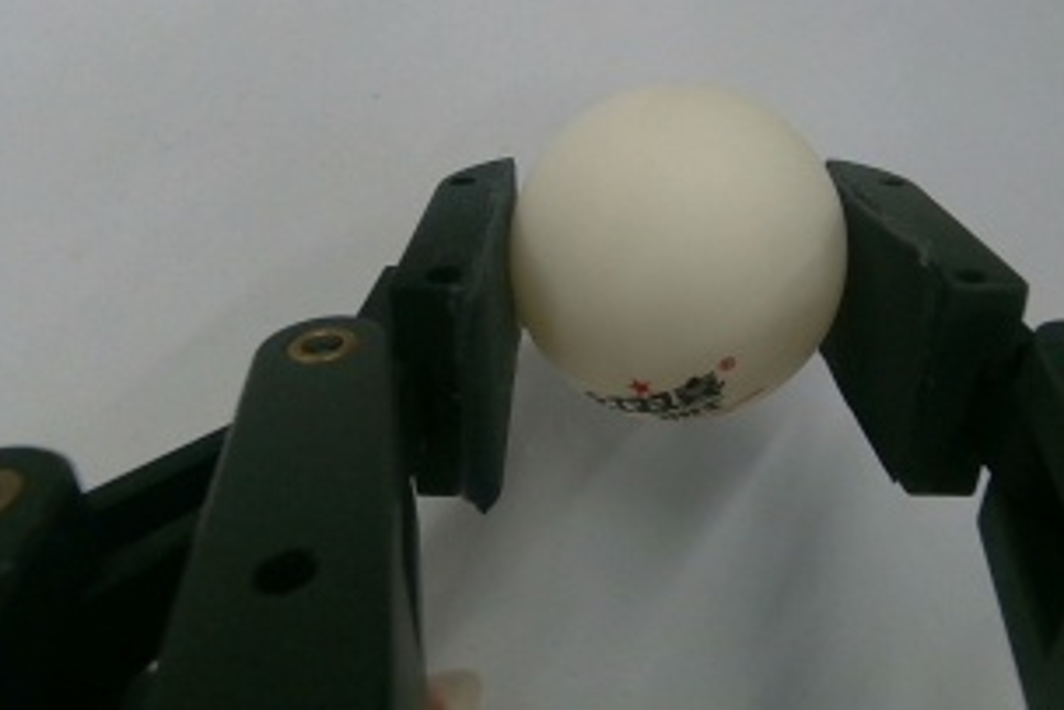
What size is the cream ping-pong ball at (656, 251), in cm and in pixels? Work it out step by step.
Actual size ≈ 3.9 cm
Edges: (512, 251), (845, 251)
Size in the image = 845 - 512 = 333 px
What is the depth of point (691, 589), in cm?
11.0
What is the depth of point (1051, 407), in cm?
6.7
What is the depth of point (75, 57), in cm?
12.5
